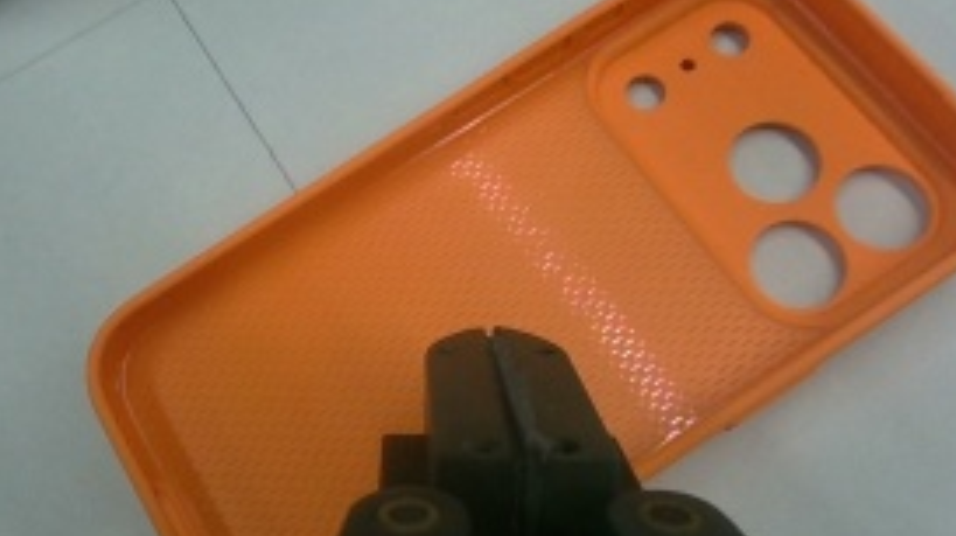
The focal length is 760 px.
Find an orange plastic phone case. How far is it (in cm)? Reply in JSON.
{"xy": [551, 215], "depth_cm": 14.3}
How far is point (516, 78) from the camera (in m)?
0.14
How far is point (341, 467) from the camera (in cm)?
13.4
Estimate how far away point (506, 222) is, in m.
0.14
